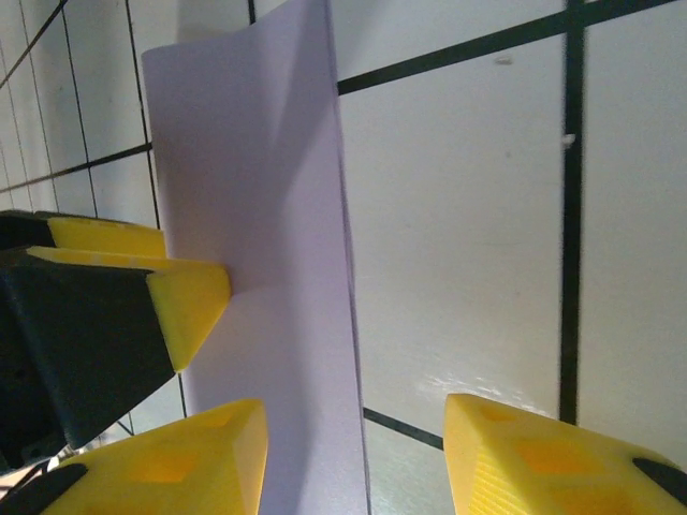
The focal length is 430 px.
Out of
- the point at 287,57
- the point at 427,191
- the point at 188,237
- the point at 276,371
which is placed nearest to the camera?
the point at 427,191

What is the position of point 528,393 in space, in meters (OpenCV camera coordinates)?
(0.043, 0.030, 0.098)

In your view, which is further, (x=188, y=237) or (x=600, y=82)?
(x=188, y=237)

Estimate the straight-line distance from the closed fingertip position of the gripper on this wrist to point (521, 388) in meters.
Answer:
0.04

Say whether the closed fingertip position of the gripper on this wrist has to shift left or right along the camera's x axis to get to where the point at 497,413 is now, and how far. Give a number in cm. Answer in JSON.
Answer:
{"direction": "right", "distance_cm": 2.7}

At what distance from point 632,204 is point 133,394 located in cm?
14.1

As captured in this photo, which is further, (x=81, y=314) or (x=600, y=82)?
(x=81, y=314)

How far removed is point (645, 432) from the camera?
0.08 metres

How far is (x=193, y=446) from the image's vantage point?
0.231 ft

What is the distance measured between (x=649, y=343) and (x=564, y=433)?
2.7 centimetres

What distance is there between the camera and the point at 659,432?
0.08 metres

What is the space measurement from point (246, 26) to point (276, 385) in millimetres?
134

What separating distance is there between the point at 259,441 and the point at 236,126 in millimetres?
116

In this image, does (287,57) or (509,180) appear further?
(287,57)

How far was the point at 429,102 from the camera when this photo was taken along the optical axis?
103 mm

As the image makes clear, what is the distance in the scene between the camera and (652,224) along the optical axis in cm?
7.6

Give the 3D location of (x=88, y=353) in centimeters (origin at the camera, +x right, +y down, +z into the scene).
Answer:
(-7.4, 2.7, 12.2)

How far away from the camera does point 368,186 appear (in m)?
0.12

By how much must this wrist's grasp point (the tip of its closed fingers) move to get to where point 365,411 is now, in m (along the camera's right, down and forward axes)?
(0.005, 0.014, 0.044)

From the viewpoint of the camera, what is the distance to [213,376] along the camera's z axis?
209 mm

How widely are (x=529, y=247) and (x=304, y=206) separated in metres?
0.07

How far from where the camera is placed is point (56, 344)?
11.7 cm

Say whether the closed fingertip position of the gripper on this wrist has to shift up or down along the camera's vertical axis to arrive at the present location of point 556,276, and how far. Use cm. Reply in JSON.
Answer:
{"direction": "up", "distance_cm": 3.1}

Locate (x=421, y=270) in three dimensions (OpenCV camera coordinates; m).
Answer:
(0.021, 0.002, 0.113)

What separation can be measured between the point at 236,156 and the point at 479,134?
9.9 cm

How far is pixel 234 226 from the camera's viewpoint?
17.2 centimetres

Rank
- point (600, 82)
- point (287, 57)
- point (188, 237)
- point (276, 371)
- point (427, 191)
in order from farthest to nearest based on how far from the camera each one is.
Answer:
point (188, 237)
point (276, 371)
point (287, 57)
point (427, 191)
point (600, 82)
